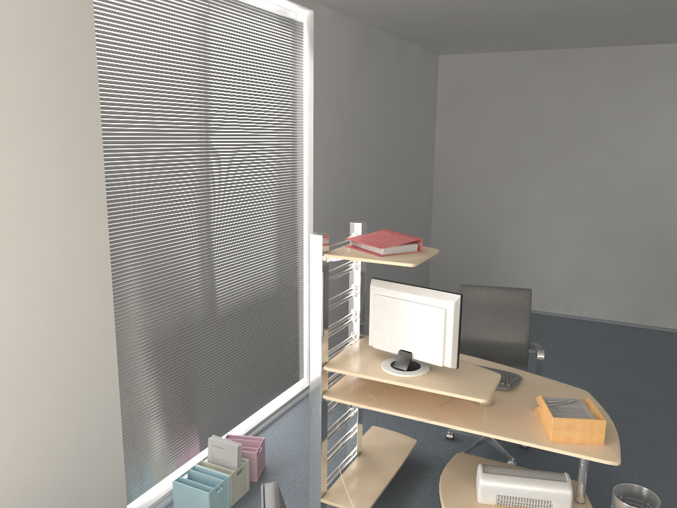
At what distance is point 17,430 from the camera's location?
2.43 meters

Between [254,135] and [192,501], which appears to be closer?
[192,501]

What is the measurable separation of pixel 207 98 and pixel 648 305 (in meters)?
5.35

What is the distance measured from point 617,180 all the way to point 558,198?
2.08 feet

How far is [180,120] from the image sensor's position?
10.5ft

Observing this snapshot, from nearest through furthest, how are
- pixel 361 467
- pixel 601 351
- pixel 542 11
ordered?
pixel 361 467, pixel 542 11, pixel 601 351

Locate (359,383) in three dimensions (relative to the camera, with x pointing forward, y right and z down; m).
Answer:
(3.17, 0.12, 0.70)

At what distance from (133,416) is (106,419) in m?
0.26

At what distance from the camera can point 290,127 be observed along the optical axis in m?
4.25

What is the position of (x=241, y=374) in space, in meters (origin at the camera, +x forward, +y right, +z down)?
(4.00, -0.66, 0.82)

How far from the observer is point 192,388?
11.6 feet

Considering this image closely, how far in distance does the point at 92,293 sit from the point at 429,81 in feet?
16.6

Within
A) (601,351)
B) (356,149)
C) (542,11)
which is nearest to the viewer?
(542,11)

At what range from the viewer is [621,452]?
3.89 meters

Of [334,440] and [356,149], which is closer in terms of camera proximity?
[334,440]

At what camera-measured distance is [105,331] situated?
2.80m

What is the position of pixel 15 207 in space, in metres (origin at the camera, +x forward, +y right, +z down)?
(2.32, -1.28, -0.18)

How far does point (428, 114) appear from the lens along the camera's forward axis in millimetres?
6839

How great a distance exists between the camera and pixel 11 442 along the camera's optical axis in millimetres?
2409

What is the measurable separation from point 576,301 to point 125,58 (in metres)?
5.64

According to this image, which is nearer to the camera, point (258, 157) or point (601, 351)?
point (258, 157)

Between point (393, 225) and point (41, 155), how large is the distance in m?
4.17

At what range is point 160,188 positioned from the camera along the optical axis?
313cm
